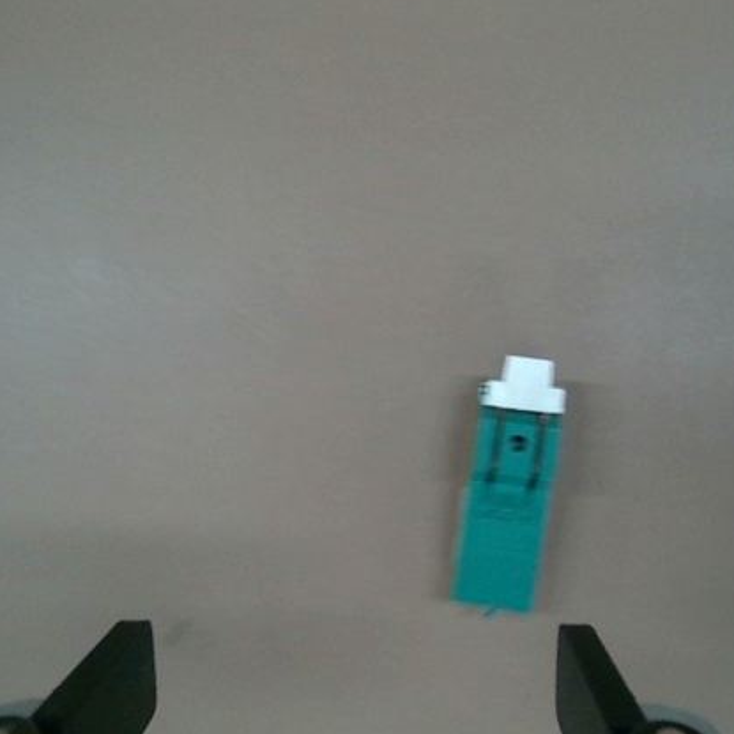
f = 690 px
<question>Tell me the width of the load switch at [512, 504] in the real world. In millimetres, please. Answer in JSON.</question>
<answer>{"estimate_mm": 44}</answer>
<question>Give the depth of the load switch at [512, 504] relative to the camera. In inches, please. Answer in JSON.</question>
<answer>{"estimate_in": 14.1}</answer>
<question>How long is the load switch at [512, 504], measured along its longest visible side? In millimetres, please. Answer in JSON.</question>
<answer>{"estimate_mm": 135}</answer>
